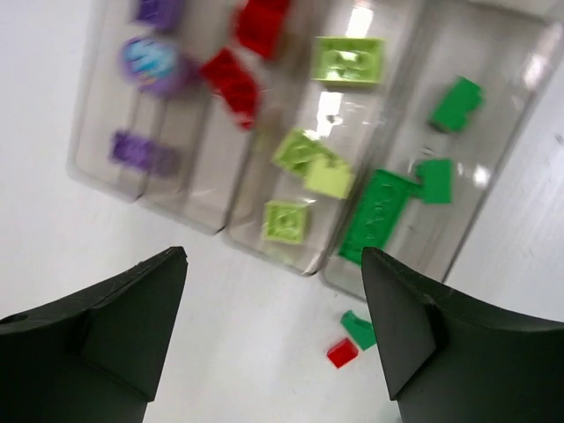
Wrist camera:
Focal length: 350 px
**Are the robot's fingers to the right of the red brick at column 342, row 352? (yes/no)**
no

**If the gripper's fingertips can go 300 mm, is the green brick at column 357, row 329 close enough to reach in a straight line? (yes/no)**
yes

